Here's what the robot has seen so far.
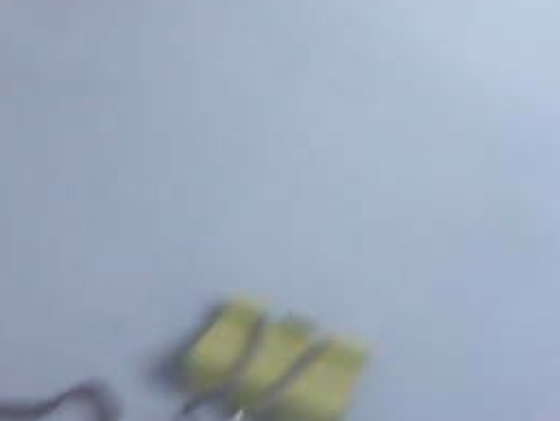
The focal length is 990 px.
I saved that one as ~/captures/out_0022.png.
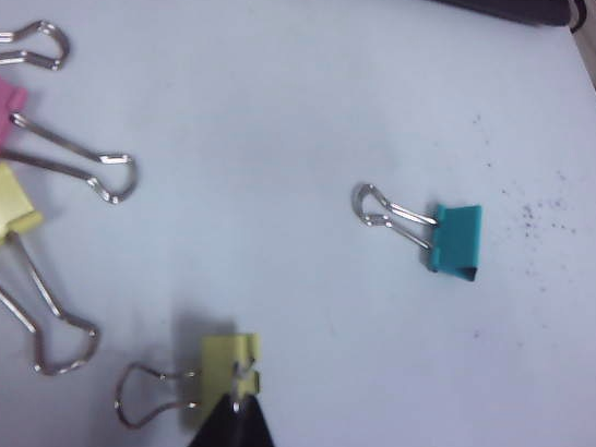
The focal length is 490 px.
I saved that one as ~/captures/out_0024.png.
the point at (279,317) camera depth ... 140 mm
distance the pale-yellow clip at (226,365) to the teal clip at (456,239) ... 98 mm
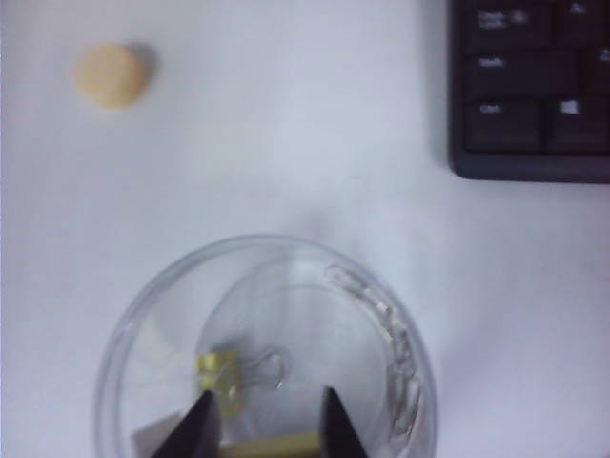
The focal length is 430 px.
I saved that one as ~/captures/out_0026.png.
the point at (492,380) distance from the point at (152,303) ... 148 mm
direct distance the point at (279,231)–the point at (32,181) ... 135 mm
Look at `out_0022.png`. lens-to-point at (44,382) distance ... 166 mm
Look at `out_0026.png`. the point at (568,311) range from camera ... 168 mm
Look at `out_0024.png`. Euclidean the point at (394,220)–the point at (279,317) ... 56 mm
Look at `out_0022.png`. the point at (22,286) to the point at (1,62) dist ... 44 mm
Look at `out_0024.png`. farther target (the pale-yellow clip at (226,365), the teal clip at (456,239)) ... the teal clip
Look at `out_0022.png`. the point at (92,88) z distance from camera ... 183 mm
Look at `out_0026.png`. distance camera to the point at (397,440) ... 169 mm
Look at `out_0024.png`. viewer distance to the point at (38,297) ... 113 mm
